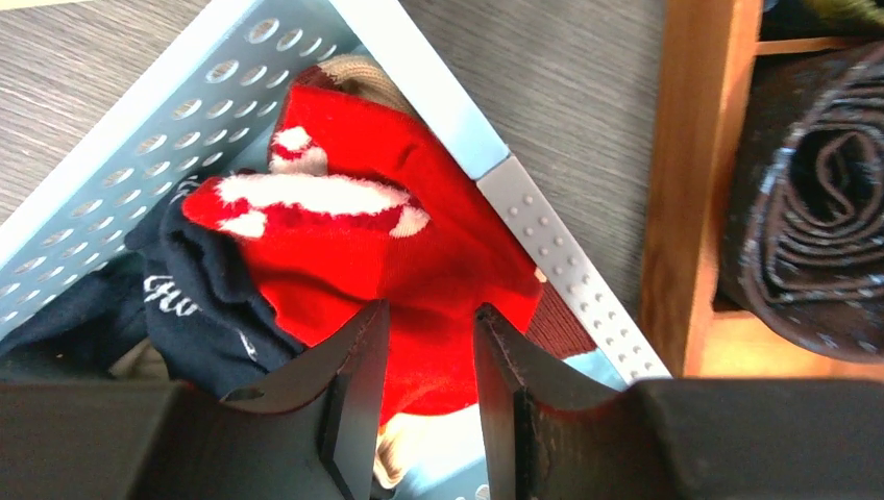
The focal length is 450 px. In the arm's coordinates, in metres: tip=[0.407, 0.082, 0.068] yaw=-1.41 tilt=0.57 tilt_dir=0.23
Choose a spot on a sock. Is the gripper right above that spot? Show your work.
Sock: pixel (385, 229)
Where the gripper would land: (427, 310)
Offset right in the image ≈ -0.011 m
Offset up in the image ≈ 0.030 m
Image right, in the arm's axes = (cos(yaw), sin(yaw)) = (cos(-1.41), sin(-1.41)) = (0.160, -0.987)
Image up, in the arm's axes = (-sin(yaw), cos(yaw)) = (0.987, 0.160)
Move = offset right * image right + offset up * image up = -0.011 * (0.160, -0.987) + 0.030 * (0.987, 0.160) = (0.028, 0.016) m
Goal = tip + move = (0.407, 0.082) + (0.028, 0.016) = (0.435, 0.098) m
Distance to move = sqrt(0.028^2 + 0.016^2) = 0.032 m
Lined up (within 0.02 m)? 0.032 >= 0.02, so no
